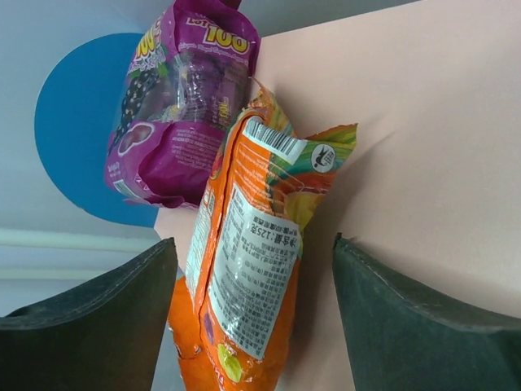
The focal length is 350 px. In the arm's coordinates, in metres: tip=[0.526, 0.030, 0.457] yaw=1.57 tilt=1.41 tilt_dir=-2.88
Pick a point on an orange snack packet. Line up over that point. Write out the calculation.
Orange snack packet: at (255, 269)
Spot straight below the gripper: (254, 244)
Gap right in the image ≈ 0.006 m
Gap up in the image ≈ -0.012 m
Image right, in the arm's axes = (cos(yaw), sin(yaw)) = (cos(1.57), sin(1.57)) = (0.001, 1.000)
Image up, in the arm's axes = (-sin(yaw), cos(yaw)) = (-1.000, 0.001)
Move = gap right × image right + gap up × image up = 0.006 × (0.001, 1.000) + (-0.012) × (-1.000, 0.001) = (0.012, 0.006) m
Goal = tip + move = (0.526, 0.030) + (0.012, 0.006) = (0.538, 0.036) m
Length of the move = √(0.012² + 0.006²) = 0.013 m
Already lined up (within 0.02 m)? 0.013 < 0.02, so yes
